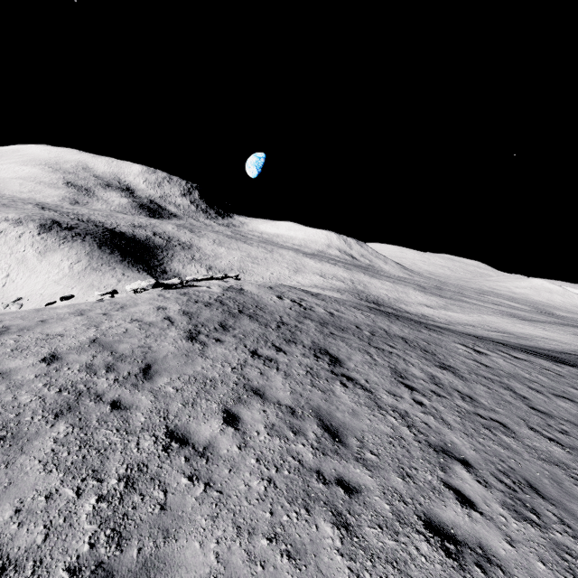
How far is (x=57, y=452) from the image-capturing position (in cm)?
395

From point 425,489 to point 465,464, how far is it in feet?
4.87

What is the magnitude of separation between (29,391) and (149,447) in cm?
254

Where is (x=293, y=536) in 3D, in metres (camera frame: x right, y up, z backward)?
(0.06, -3.02, -3.52)

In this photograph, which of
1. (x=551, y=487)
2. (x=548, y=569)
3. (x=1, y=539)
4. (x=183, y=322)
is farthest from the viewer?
(x=183, y=322)

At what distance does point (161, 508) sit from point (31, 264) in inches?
2892

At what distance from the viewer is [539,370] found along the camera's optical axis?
1443 cm

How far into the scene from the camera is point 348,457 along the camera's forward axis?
5.11 meters

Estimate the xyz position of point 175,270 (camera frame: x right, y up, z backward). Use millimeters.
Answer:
(-30174, 4929, -76938)

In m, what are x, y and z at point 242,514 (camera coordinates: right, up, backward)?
(-0.59, -2.85, -3.66)

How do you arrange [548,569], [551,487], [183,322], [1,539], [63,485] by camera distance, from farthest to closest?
[183,322] > [551,487] > [548,569] > [63,485] > [1,539]

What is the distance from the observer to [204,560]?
3.07 meters

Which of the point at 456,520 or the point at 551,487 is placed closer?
the point at 456,520

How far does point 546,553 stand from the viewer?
13.4ft

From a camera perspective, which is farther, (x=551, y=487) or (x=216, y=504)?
(x=551, y=487)

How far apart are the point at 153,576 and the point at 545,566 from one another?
4.94 m

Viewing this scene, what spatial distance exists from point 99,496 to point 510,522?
5916 millimetres

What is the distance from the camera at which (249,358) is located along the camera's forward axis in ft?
27.3

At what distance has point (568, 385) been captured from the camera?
1297 cm

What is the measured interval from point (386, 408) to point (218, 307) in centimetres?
830

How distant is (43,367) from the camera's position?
579cm

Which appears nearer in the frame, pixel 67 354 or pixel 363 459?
pixel 363 459

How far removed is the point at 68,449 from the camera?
404cm
